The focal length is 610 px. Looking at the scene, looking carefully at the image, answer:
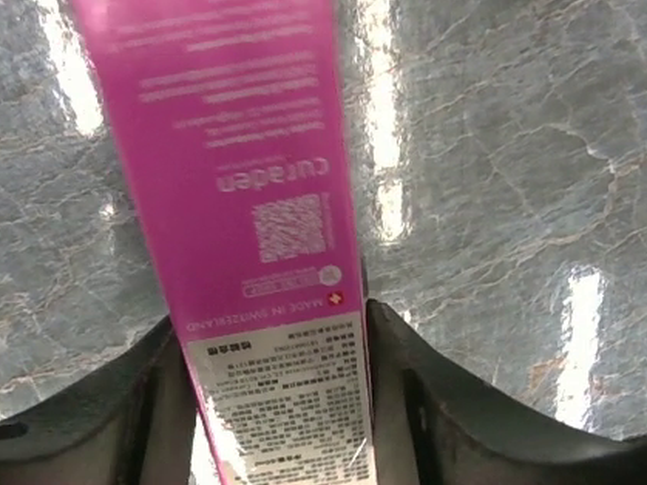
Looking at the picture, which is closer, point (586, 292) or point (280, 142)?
point (280, 142)

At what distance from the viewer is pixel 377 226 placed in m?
0.15

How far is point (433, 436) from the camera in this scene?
8.1cm

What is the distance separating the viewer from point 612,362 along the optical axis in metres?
0.18

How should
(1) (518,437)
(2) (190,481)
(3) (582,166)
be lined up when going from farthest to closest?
(2) (190,481), (3) (582,166), (1) (518,437)

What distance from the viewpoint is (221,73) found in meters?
0.09

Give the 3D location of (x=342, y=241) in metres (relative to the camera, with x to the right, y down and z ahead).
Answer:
(0.003, 0.000, 0.111)

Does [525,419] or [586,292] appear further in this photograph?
[586,292]

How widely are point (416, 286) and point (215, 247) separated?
67 mm

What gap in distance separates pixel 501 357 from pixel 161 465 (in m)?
0.11

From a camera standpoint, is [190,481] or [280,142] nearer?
[280,142]

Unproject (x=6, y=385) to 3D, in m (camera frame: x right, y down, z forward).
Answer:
(-0.082, 0.037, 0.152)

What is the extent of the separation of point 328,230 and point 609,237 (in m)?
0.09

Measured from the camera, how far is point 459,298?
6.38 inches

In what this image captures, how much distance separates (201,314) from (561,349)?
0.11 meters

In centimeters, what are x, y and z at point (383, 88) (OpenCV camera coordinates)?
(1.3, -3.3, 13.0)

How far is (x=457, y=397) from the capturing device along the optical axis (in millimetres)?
89

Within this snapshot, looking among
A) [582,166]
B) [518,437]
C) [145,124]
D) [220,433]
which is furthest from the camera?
[582,166]

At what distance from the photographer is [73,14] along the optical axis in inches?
4.45

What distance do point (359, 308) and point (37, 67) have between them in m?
0.08

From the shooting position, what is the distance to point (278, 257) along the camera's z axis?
11.0 centimetres

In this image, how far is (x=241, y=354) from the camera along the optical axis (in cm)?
11.9
